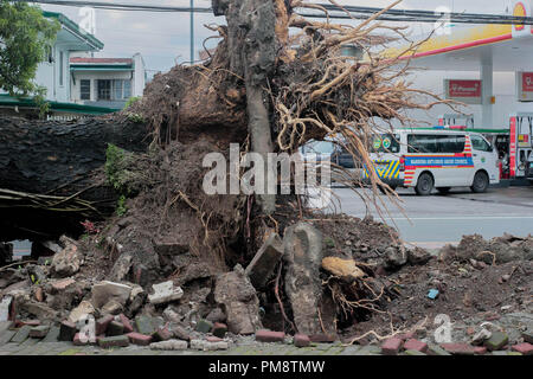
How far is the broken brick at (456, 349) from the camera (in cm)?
413.7
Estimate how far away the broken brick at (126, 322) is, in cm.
476.2
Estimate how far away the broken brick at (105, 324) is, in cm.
461.3
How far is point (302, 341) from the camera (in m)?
4.445
